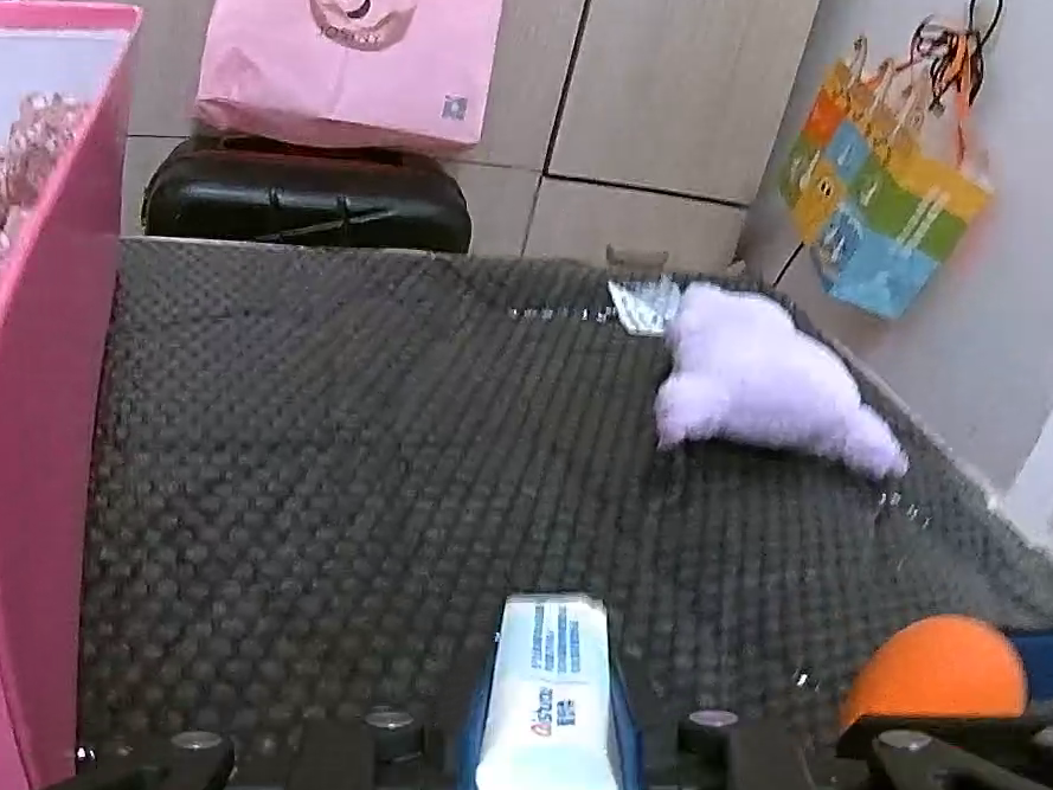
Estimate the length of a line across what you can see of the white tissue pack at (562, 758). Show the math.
Actual size ≈ 2.0 cm
Endpoints: (467, 758), (630, 758)
Apparent size = 630 − 467 = 163 px
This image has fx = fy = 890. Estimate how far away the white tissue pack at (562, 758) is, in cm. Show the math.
Depth = focal length × actual size ÷ apparent size = 890 × 2.0 ÷ 163 = 10.9 cm
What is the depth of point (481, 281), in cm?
40.5
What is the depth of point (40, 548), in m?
0.125
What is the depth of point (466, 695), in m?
0.121
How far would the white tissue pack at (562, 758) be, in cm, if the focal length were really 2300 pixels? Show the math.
Depth = focal length × actual size ÷ apparent size = 2300 × 2.0 ÷ 163 = 28.2 cm
